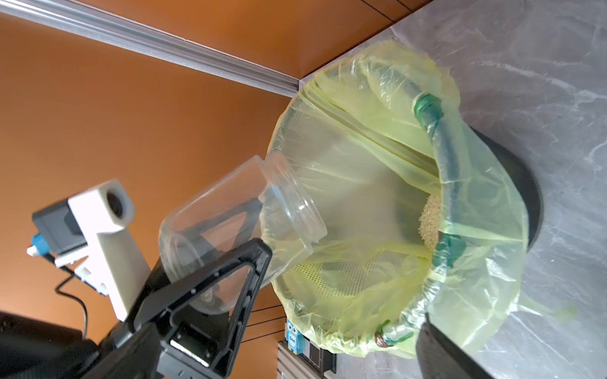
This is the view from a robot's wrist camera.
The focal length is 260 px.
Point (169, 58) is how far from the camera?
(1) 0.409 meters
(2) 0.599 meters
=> 2
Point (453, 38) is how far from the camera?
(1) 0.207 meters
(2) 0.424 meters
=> 2
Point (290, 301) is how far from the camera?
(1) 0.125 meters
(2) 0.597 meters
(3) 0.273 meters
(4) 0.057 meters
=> 3
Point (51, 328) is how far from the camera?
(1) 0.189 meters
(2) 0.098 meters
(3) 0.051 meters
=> 1
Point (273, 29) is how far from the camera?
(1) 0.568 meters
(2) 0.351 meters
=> 1
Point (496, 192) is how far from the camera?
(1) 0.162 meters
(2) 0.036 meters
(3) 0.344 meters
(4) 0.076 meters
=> 1
